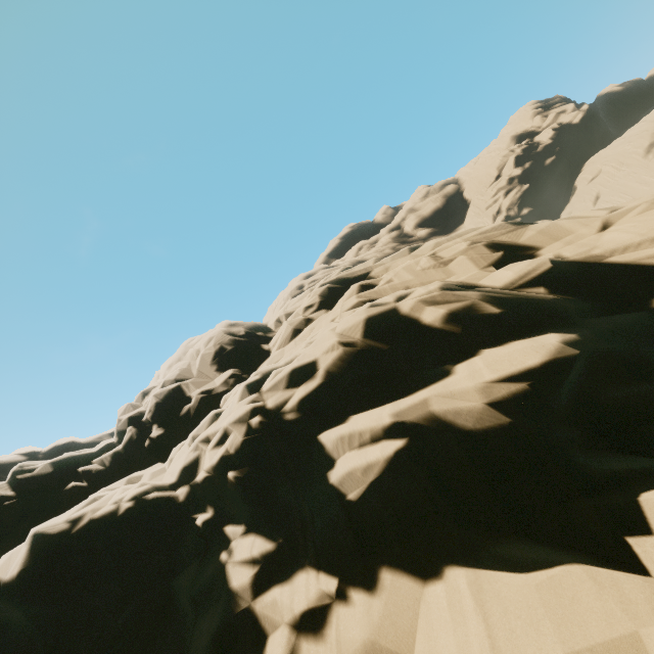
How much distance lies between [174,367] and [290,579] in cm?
1723

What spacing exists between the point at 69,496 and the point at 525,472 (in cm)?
1809

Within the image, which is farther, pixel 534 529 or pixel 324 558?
pixel 324 558

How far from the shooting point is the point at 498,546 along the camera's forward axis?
17.8 ft

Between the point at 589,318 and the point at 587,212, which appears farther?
the point at 587,212

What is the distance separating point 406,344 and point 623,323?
450 cm

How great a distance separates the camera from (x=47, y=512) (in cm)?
1389

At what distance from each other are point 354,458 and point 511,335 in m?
4.44

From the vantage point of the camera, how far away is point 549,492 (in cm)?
535

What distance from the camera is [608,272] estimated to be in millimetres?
8320

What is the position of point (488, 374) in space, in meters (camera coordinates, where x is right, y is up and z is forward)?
(3.13, -0.92, 6.32)

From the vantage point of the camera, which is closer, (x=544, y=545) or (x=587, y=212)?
(x=544, y=545)

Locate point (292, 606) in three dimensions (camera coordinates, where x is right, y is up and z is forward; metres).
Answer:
(-0.68, -5.53, 6.46)

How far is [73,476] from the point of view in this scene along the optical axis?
15891 mm

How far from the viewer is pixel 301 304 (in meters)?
18.8

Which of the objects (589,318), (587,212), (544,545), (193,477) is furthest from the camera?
(587,212)

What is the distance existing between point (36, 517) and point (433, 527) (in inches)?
652

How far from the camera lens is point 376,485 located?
21.6 ft

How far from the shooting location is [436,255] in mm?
13758

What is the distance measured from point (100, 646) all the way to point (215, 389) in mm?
9236

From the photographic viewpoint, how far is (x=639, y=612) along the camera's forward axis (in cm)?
379

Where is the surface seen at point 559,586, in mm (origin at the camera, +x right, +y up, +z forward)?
(3124, -3481, 4395)

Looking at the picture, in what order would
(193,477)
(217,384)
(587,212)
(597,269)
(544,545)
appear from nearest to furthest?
(544,545), (597,269), (193,477), (587,212), (217,384)
